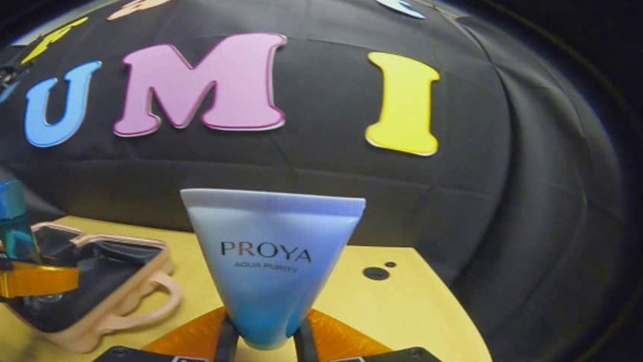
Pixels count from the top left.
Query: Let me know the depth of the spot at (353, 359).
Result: 5.9 centimeters
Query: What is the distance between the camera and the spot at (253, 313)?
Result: 7.7 centimeters
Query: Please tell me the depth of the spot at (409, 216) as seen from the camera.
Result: 52.5 centimeters
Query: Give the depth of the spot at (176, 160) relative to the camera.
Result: 42.0 centimeters
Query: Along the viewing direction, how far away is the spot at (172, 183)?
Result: 43.6 centimeters
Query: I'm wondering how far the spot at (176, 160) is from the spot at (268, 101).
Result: 24.2 centimeters
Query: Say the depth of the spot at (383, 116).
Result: 44.2 centimeters
